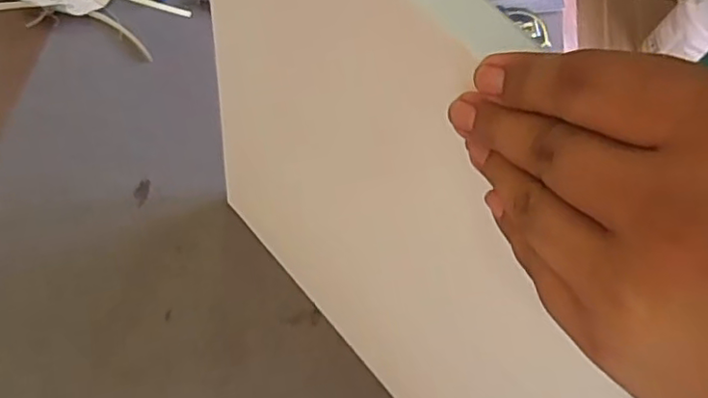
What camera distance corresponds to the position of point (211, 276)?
60.0 cm

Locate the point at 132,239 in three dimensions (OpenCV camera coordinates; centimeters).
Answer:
(-22.7, 4.1, 59.7)

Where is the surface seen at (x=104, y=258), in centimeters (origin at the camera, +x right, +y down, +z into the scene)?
(-25.0, 6.0, 58.3)

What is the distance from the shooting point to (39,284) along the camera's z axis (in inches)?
22.25

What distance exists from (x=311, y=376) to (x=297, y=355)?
0.024 metres

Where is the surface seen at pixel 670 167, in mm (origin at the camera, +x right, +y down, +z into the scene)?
(70, -7, 136)

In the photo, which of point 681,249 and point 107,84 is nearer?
point 681,249

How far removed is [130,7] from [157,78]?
0.336ft

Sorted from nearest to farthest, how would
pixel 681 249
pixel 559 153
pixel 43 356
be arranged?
pixel 681 249, pixel 559 153, pixel 43 356

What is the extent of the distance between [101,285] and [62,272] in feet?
0.132

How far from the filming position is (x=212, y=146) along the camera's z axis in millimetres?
651

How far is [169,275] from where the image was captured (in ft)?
1.941

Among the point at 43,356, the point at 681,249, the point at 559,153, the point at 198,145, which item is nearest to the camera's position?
the point at 681,249

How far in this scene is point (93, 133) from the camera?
646 millimetres

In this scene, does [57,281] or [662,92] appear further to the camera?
[57,281]

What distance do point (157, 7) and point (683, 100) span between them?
2.241 ft

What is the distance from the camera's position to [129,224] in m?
0.605

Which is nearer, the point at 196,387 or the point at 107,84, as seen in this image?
the point at 196,387

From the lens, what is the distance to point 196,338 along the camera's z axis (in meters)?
0.576

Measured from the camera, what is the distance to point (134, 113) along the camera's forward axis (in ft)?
2.176

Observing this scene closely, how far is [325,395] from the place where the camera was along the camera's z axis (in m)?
0.571

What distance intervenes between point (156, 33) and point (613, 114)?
649 millimetres

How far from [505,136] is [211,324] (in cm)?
45.6
